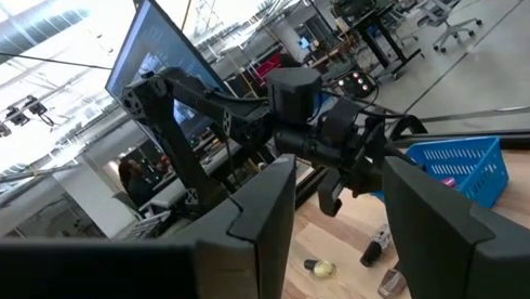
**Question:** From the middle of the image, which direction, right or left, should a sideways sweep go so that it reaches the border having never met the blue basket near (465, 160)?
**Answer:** left

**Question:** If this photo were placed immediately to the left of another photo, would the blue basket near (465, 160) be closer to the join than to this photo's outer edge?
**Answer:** yes

